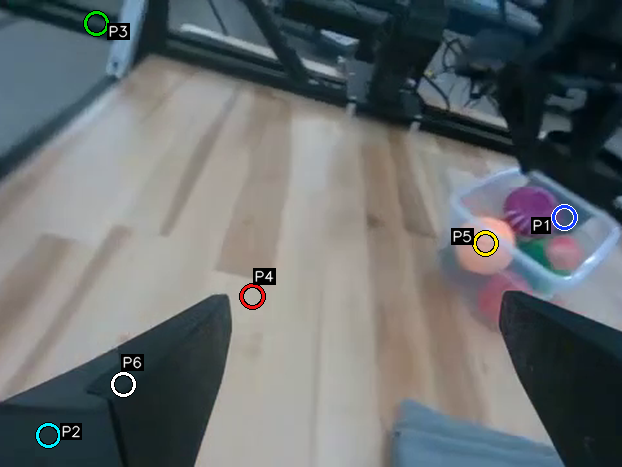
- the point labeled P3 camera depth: 614 mm.
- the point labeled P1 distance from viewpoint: 434 mm.
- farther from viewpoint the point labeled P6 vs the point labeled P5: The point labeled P5.
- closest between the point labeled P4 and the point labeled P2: The point labeled P2.
